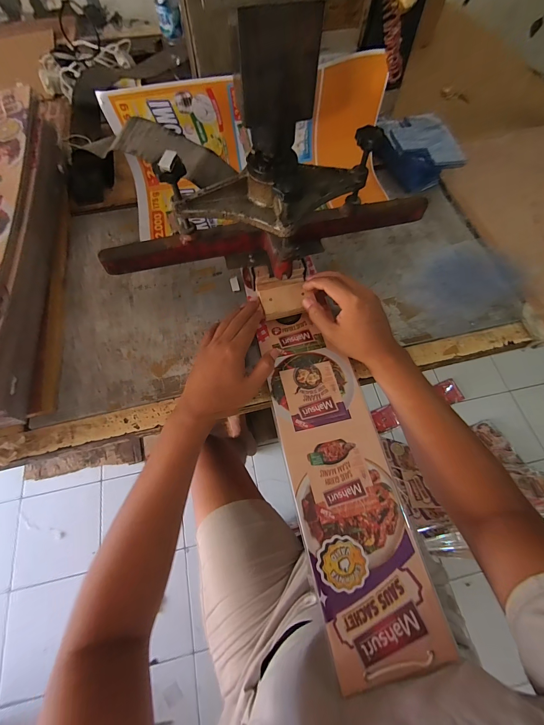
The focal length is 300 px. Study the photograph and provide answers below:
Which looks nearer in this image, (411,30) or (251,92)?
(251,92)

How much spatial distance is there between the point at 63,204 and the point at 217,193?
1.242 feet

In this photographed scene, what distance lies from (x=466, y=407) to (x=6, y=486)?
236.6 centimetres

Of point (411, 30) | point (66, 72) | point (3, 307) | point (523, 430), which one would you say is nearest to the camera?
point (3, 307)

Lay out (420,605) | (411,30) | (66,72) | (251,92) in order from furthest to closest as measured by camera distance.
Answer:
1. (66,72)
2. (411,30)
3. (420,605)
4. (251,92)

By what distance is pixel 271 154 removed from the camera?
0.34 m

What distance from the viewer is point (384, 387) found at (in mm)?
413

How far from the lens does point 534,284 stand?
0.51 m

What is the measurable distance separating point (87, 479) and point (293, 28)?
1457 millimetres

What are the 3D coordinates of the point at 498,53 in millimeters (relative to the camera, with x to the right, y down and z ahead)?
(603, -823, 800)

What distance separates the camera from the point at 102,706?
26.9 cm

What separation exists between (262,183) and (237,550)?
0.58 metres

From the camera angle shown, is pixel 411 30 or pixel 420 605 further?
pixel 411 30

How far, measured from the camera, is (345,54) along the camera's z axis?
48.5 cm

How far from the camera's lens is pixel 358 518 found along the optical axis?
356mm

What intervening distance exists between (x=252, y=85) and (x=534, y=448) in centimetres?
166.3

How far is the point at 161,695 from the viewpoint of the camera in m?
0.93

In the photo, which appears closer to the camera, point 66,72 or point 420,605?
point 420,605

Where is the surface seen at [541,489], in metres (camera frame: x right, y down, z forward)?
(1.027, 0.484, 1.147)

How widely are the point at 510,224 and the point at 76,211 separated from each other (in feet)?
2.67

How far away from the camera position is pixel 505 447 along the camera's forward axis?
1.27 m

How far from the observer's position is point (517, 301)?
1.601 feet

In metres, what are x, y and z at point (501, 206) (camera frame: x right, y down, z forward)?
(0.435, -0.295, 0.570)
